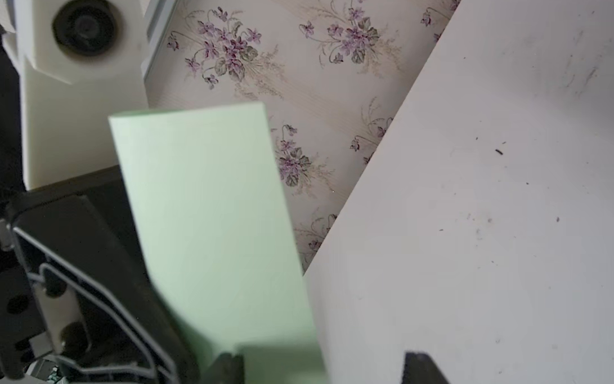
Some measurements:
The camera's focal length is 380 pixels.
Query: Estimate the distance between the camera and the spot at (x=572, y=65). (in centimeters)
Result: 32 cm.
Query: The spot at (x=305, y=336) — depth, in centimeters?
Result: 9 cm.
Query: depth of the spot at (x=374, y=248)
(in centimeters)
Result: 51 cm.
